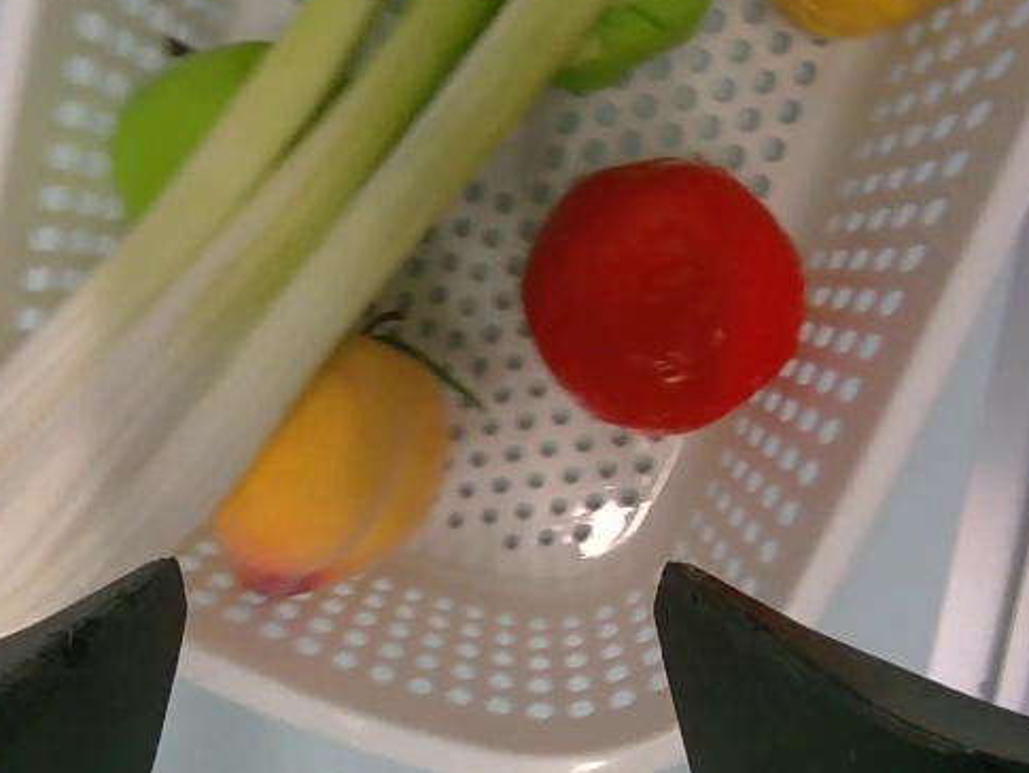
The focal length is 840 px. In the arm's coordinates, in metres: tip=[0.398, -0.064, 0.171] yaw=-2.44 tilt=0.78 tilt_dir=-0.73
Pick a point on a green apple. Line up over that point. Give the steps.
Green apple: at (177, 107)
Spot straight below the gripper: (480, 472)
Gap right in the picture ~ -0.075 m
Gap up in the picture ~ 0.107 m
Picture right, in the arm's axes = (cos(yaw), sin(yaw)) = (cos(-2.44), sin(-2.44)) = (-0.764, -0.645)
Picture up, in the arm's axes = (-sin(yaw), cos(yaw)) = (0.645, -0.764)
Move = gap right * picture right + gap up * picture up = -0.075 * (-0.764, -0.645) + 0.107 * (0.645, -0.764) = (0.126, -0.033) m
New position = tip + move = (0.398, -0.064) + (0.126, -0.033) = (0.524, -0.097) m
Length of the move = sqrt(0.126**2 + (-0.033)**2) = 0.130 m
Lined up before the move (within 0.02 m)? 0.130 >= 0.02, so no
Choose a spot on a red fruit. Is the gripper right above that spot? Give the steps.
Red fruit: at (663, 275)
Spot straight below the gripper: (480, 472)
Gap right in the picture ~ 0.053 m
Gap up in the picture ~ 0.060 m
Picture right, in the arm's axes = (cos(yaw), sin(yaw)) = (cos(-2.44), sin(-2.44)) = (-0.764, -0.645)
Picture up, in the arm's axes = (-sin(yaw), cos(yaw)) = (0.645, -0.764)
Move = gap right * picture right + gap up * picture up = 0.053 * (-0.764, -0.645) + 0.060 * (0.645, -0.764) = (-0.002, -0.080) m
New position = tip + move = (0.398, -0.064) + (-0.002, -0.080) = (0.396, -0.144) m
Length of the move = sqrt((-0.002)**2 + (-0.080)**2) = 0.080 m
Lined up (within 0.02 m)? 0.080 >= 0.02, so no
